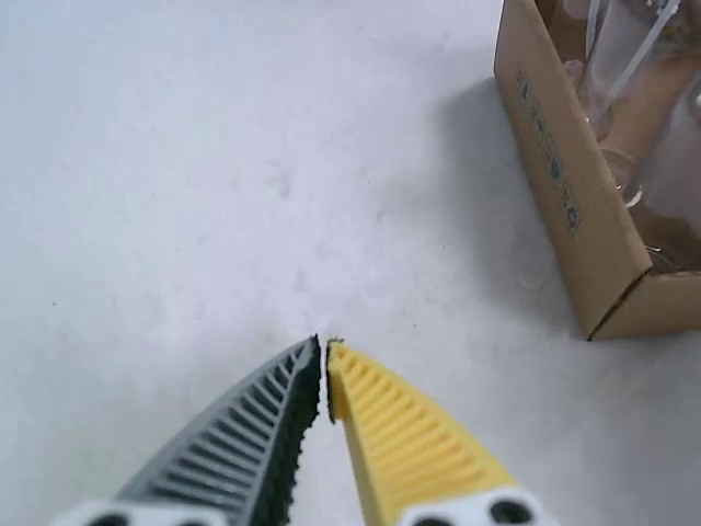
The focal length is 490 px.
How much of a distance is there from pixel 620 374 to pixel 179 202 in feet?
0.657

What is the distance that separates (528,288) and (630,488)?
0.074 metres

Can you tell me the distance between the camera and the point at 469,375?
17.9 centimetres

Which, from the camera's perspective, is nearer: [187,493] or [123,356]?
[187,493]

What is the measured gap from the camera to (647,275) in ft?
0.463

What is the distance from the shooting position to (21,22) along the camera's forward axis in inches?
13.33

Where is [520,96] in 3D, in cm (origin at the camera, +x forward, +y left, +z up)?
(22.4, -7.6, 7.6)

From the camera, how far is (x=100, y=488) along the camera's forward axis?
6.92 inches

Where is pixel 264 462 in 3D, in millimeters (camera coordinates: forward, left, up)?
(94, 17, -37)

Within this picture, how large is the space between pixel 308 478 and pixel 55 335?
125 mm

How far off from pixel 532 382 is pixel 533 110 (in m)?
0.113

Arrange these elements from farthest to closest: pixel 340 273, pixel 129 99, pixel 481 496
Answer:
pixel 129 99 > pixel 340 273 > pixel 481 496

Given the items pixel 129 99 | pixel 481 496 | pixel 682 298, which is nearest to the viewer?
pixel 481 496

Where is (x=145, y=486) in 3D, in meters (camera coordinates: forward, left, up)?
(0.088, 0.037, -0.039)

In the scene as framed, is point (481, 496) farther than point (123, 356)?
No

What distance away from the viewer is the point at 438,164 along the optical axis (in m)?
0.229

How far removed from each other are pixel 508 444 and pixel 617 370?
0.152 feet

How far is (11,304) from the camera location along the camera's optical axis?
221mm

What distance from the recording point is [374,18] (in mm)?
293

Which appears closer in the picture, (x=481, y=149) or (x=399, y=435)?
(x=399, y=435)

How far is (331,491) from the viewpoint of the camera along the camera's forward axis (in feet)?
0.542

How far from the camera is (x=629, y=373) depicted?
0.171 metres

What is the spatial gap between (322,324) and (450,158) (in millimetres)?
99
